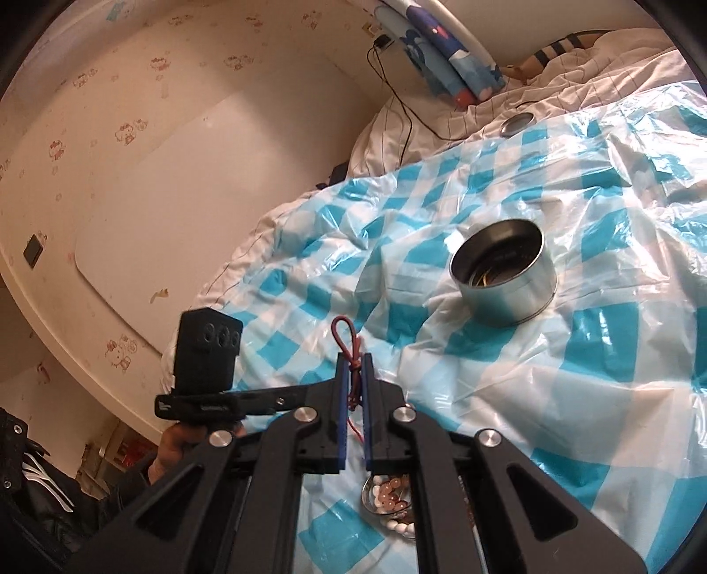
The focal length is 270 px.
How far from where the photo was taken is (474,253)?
261mm

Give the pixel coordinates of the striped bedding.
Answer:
(597, 75)

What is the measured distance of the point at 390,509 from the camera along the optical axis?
0.14m

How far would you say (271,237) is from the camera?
0.59m

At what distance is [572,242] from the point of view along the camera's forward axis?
0.656 ft

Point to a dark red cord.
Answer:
(347, 331)

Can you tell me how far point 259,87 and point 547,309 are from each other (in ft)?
3.84

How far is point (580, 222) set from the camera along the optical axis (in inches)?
7.96

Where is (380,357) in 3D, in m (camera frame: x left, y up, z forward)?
(-0.028, -0.070, 0.300)

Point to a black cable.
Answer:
(397, 97)

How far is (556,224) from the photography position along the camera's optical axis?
0.23 metres

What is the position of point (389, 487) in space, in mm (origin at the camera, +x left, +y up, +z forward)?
(-25, -142, 164)

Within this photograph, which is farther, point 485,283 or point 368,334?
point 368,334

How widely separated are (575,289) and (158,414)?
15.13 inches

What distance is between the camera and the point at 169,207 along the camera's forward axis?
2.212 feet

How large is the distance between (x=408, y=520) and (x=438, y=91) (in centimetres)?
104.6

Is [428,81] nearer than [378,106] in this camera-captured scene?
Yes

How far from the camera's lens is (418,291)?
30.3cm

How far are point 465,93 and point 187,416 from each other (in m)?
0.96

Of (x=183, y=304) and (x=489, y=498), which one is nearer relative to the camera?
(x=489, y=498)
